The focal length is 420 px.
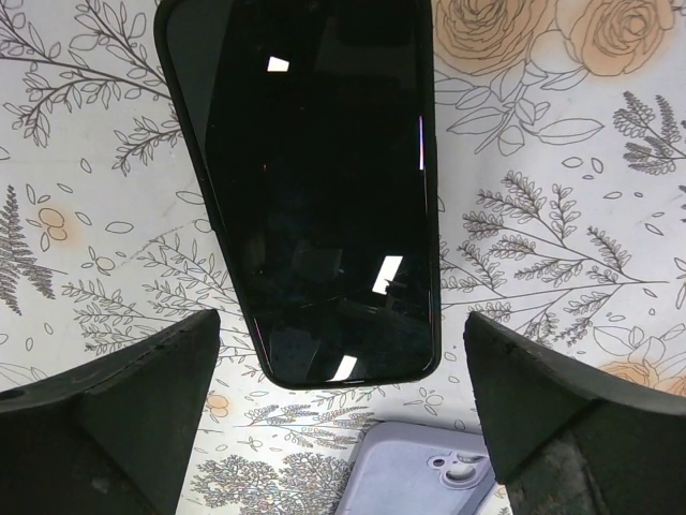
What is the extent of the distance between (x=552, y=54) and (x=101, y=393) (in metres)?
0.145

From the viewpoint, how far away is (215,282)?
0.550 ft

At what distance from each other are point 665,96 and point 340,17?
0.104 m

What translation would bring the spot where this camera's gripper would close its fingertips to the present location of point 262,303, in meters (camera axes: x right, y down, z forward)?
(-0.029, -0.004, 0.009)

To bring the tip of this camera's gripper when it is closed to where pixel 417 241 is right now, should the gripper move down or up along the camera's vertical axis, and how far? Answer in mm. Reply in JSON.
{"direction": "up", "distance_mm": 26}

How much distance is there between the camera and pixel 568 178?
0.144 meters

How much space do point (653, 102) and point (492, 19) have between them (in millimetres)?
59

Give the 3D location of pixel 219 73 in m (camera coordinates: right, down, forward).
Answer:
(-0.035, -0.052, 0.116)

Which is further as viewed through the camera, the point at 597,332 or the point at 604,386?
the point at 597,332

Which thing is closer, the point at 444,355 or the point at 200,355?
the point at 200,355

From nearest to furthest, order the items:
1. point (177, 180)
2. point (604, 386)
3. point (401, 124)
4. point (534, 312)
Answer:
point (604, 386) → point (401, 124) → point (177, 180) → point (534, 312)

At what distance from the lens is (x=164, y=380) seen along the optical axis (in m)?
0.103

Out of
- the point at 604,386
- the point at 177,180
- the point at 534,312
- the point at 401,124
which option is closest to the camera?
the point at 604,386

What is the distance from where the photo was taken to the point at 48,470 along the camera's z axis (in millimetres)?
64

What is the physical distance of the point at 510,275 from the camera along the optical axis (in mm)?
165

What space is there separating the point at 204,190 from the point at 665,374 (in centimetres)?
21.8

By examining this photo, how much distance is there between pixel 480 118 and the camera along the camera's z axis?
5.25 inches

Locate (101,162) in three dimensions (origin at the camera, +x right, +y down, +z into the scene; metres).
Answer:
(-0.083, -0.034, 0.142)

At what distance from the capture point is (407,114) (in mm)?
122

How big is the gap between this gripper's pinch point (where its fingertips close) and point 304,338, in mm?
26

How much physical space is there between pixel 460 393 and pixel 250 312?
0.110m

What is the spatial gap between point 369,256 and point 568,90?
0.082 meters

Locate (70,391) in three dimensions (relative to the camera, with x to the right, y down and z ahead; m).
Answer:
(-0.048, 0.023, 0.072)

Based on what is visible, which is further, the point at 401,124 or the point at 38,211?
the point at 38,211

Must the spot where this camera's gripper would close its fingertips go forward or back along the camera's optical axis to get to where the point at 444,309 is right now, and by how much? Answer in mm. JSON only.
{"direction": "forward", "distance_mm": 25}

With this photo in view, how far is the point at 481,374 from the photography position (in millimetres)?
129

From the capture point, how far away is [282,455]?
22.8 centimetres
